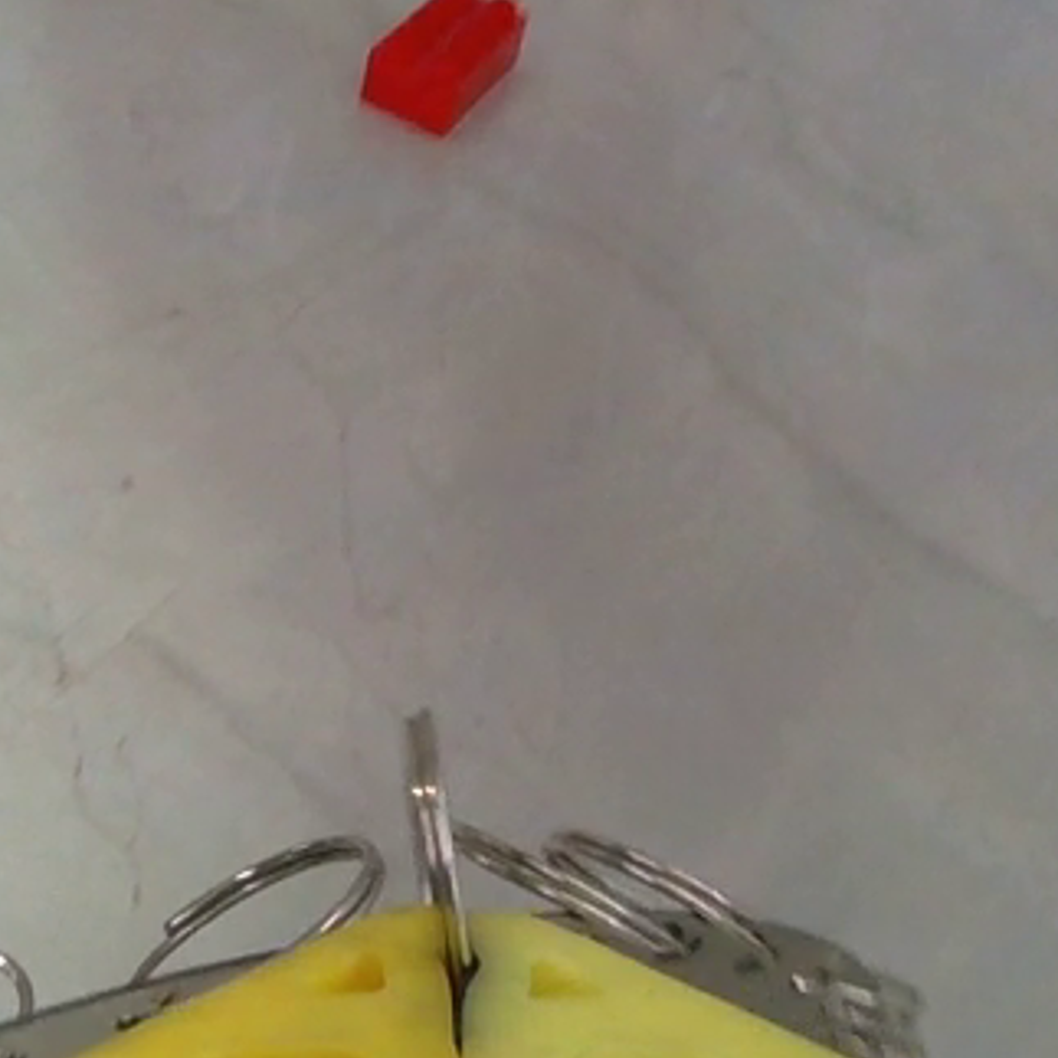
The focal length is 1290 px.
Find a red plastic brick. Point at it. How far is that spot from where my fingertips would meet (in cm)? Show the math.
Where the fingertips would meet: pixel (457, 984), depth: about 9.3 cm
Red plastic brick: pixel (440, 60), depth: about 41.5 cm
Forward = object depth - fingertip depth = 41.5 - 9.3 = 32.2 cm
Right of the fingertips: about 0.0 cm
Down from the fingertips: about -17.6 cm
Straight-line distance = sqrt(forward^2 + right^2 + down^2) = sqrt(32.2^2 + 0.0^2 + (-17.6)^2) = 36.7 cm
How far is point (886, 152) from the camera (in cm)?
47.9
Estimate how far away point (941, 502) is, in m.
0.360
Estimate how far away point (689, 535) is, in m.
0.331
